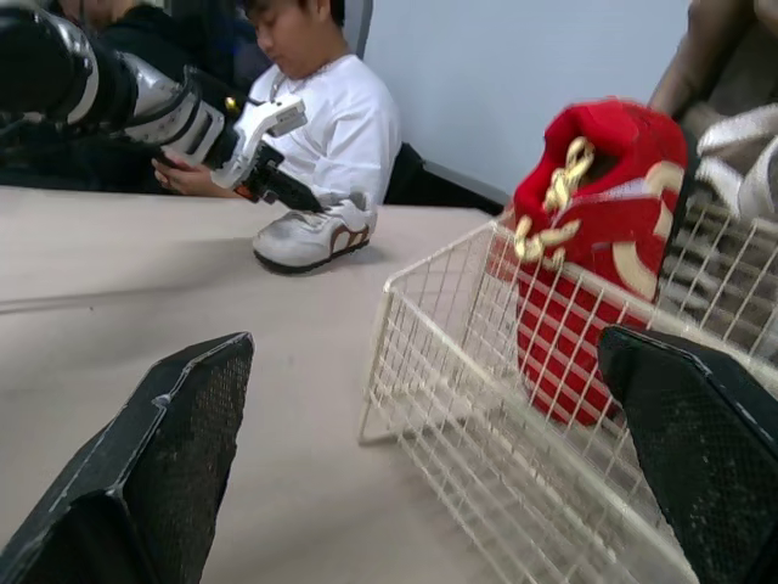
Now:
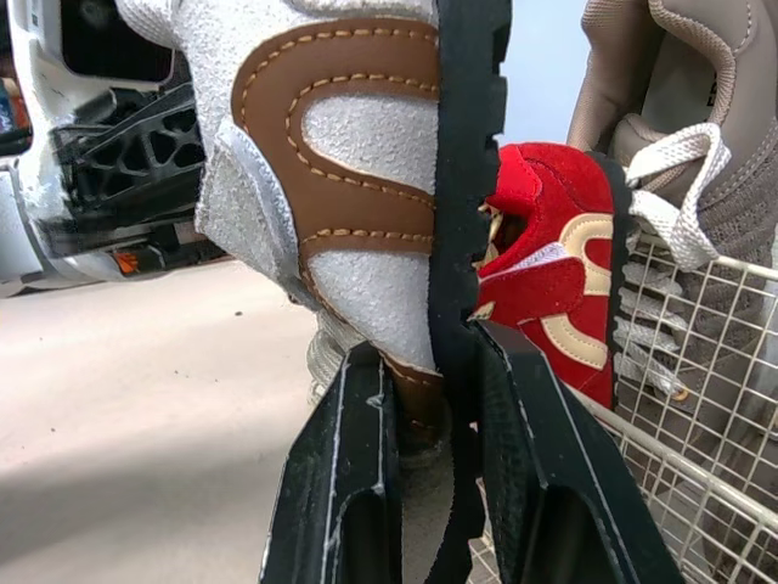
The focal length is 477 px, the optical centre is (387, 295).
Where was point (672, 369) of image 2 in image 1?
[699, 319]
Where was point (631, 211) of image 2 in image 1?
[697, 174]
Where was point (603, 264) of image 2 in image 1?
[671, 209]
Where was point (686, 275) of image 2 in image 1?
[727, 240]
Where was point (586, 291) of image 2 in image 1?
[655, 228]
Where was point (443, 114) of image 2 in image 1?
moved
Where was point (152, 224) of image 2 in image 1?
moved
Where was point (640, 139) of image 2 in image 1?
[709, 120]
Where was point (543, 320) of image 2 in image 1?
[617, 246]
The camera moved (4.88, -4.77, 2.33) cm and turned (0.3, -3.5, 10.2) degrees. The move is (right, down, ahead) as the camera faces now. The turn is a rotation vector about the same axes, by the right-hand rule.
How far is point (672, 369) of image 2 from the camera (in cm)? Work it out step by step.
Match in image 1: (699, 319)
Lens distortion: small
With the camera's turn undone = (699, 319) rotated by (-0.3, 3.5, -10.2) degrees = (742, 262)
Disparity in y = 262 - 369 = -107 px
Pixels from centre = 262 - 295 = -33 px
Depth = (focal length * move down - pixels from centre * move ahead) / disparity = (477 * (-4.77) - (-33) * 2.33) / (-107) = (-2275.29 - (-76.89)) / (-107) = -2198.4 / (-107) = 20.5 cm
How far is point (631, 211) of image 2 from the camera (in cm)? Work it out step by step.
Match in image 1: (697, 174)
Lens distortion: small
With the camera's turn undone = (697, 174) rotated by (-0.3, 3.5, -10.2) degrees = (712, 114)
Disparity in y = 114 - 211 = -97 px
Pixels from centre = 114 - 295 = -181 px
Depth = (focal length * move down - pixels from centre * move ahead) / disparity = (477 * (-4.77) - (-181) * 2.33) / (-97) = (-2275.29 - (-421.73)) / (-97) = -1853.56 / (-97) = 19.1 cm
